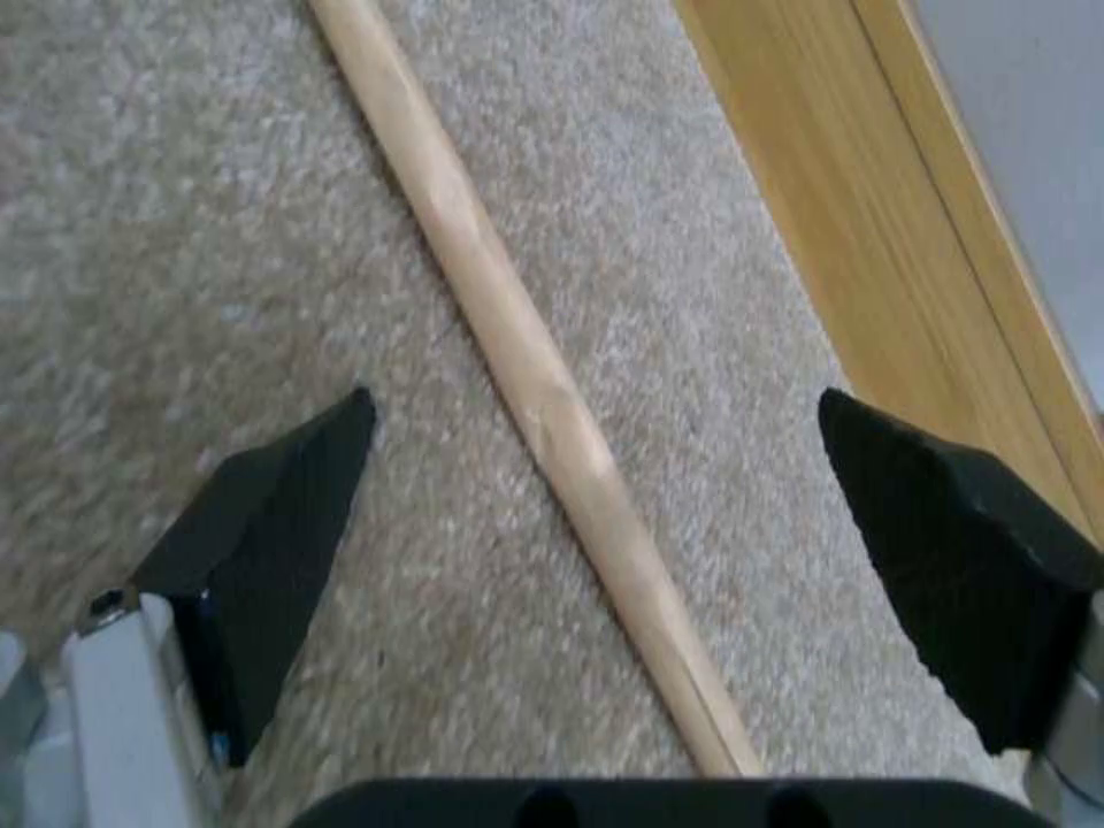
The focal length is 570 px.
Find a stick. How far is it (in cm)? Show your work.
Pixel: (518, 346)
Edge pixels: (503, 402), (568, 369)
Size in pixels = √((568 − 503)² + (402 − 369)²) = 73 px
True size ≈ 1.9 cm
Distance = focal length × true size ÷ size in pixels = 570 × 1.9 ÷ 73 = 14.8 cm
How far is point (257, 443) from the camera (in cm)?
11.1
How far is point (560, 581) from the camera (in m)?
0.152
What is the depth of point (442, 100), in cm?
17.9
